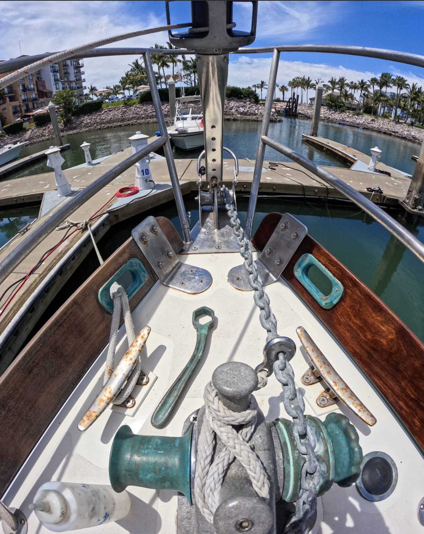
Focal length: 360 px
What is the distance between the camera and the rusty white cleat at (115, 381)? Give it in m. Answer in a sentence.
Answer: Relative to the camera, the rusty white cleat at (115, 381) sits at a depth of 0.614 metres.
